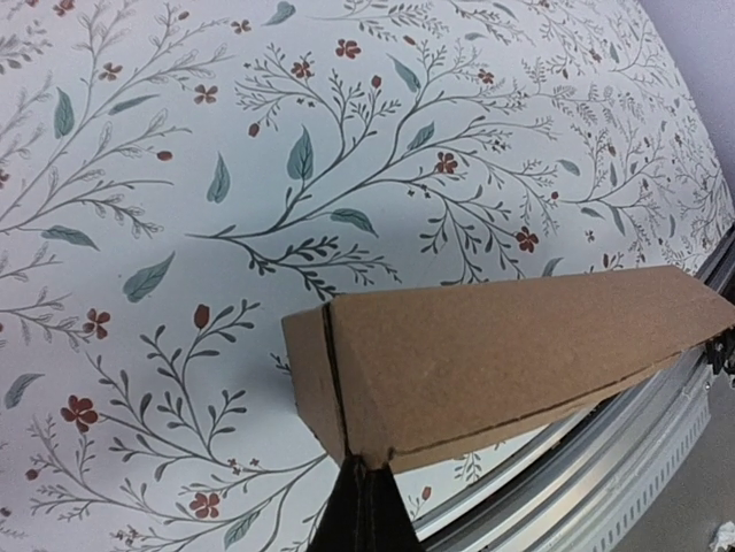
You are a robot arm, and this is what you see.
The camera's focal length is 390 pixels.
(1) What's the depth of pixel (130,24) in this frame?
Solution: 7.0 inches
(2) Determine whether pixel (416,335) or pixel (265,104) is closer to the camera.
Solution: pixel (416,335)
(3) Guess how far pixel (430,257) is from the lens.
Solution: 8.5 inches
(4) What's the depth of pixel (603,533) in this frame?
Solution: 9.3 inches
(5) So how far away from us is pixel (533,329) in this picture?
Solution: 3.9 inches
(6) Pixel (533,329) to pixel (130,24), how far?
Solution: 10.4 inches
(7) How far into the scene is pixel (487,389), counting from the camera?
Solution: 3.1 inches
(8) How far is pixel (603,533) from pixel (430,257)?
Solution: 11.2 inches
